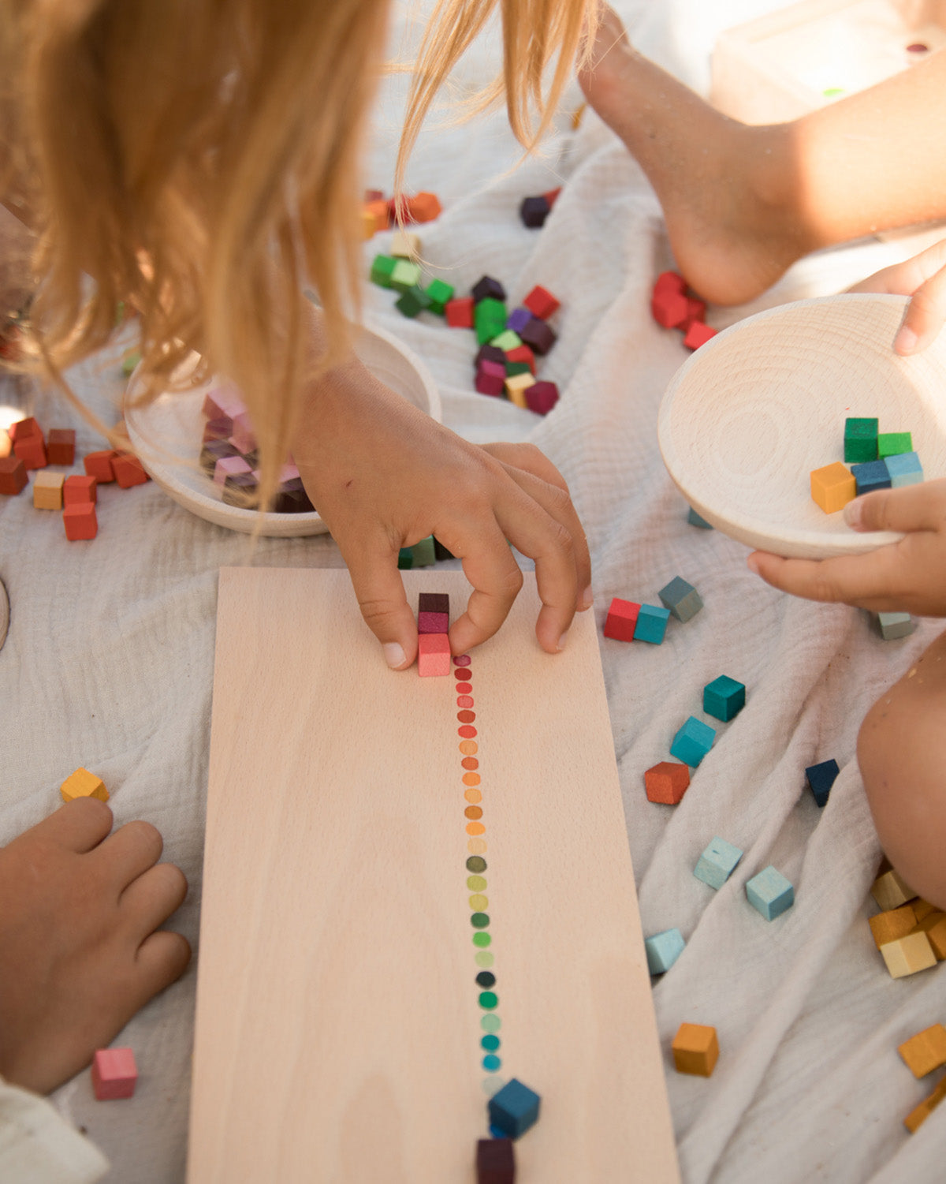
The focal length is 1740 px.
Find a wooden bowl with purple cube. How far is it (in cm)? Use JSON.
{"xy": [226, 481], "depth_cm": 69.7}
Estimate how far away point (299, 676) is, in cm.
62.7
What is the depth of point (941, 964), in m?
0.588
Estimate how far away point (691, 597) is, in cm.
69.0
